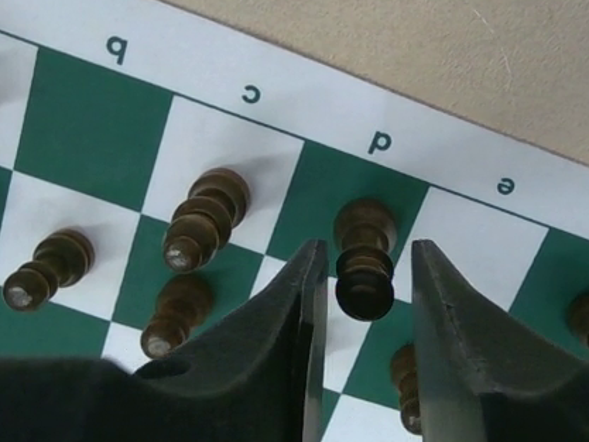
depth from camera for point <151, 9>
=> 16.2 centimeters
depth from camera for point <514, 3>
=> 15.0 centimeters
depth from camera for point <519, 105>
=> 15.9 centimeters
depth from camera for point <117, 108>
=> 17.2 centimeters
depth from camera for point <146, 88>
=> 16.9 centimeters
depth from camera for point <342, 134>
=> 16.7 centimeters
